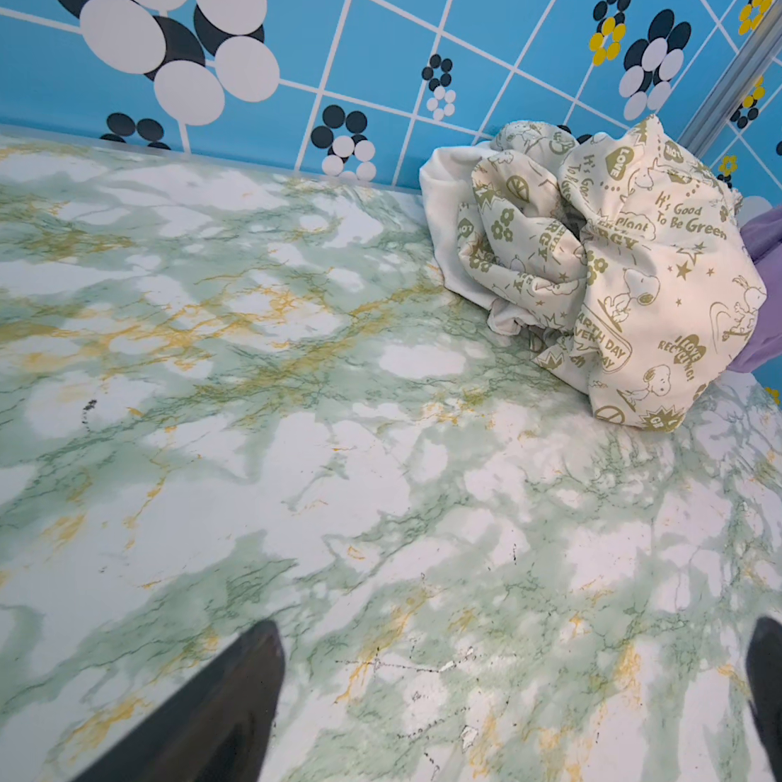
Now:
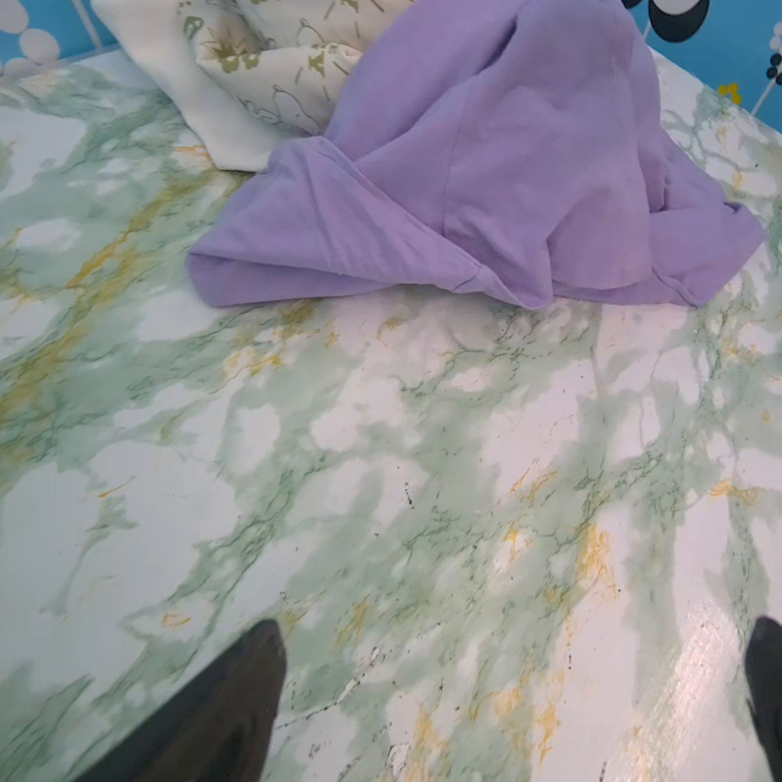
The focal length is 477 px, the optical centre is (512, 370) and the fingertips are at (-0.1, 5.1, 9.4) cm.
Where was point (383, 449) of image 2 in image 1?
[505, 513]
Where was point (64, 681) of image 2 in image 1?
[281, 555]
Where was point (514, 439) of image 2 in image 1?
[589, 553]
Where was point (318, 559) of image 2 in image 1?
[449, 564]
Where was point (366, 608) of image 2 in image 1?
[471, 615]
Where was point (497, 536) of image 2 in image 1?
[565, 615]
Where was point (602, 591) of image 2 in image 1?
[629, 697]
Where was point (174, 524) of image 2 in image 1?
[370, 491]
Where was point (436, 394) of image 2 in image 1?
[545, 495]
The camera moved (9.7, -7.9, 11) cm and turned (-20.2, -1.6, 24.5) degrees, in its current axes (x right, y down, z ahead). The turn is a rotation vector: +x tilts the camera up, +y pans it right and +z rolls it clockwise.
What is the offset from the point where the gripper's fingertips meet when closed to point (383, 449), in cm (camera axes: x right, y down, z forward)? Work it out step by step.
Same point in image 1: (505, 513)
Lens distortion: small
With the camera's turn undone = (505, 513) rotated by (20.2, 1.6, -24.5) degrees = (541, 333)
Disparity in x = 541 - 383 = 158 px
Pixels from centre = 541 - 512 = 29 px
Depth = (focal length * move right - pixels from centre * move ahead) / disparity = (477 * 9.7 - 29 * 11) / 158 = (4626.9 - 319) / 158 = 4307.9 / 158 = 27.3 cm
Right of the camera ≈ -7.4 cm
Down from the camera ≈ 4.2 cm
Offset = (right, down, depth) - fingertips = (-7.4, 4.2, 27.3) - (-0.1, 5.1, 9.4) = (-7.3, -0.9, 17.9) cm
Is that point where the fingertips would close? no
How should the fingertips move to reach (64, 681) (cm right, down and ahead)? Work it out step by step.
Same point in image 1: (281, 555)
Lens distortion: small
With the camera's turn undone = (281, 555) rotated by (20.2, 1.6, -24.5) degrees = (371, 449)
Disparity in x = 371 - 64 = 307 px
Pixels from centre = 371 - 512 = -141 px
Depth = (focal length * move right - pixels from centre * move ahead) / disparity = (477 * 9.7 - (-141) * 11) / 307 = (4626.9 - (-1551)) / 307 = 6177.9 / 307 = 20.1 cm
Right of the camera ≈ -19.0 cm
Down from the camera ≈ 12.3 cm
Offset = (right, down, depth) - fingertips = (-19.0, 12.3, 20.1) - (-0.1, 5.1, 9.4) = (-18.9, 7.2, 10.7) cm
Is that point where the fingertips would close? no
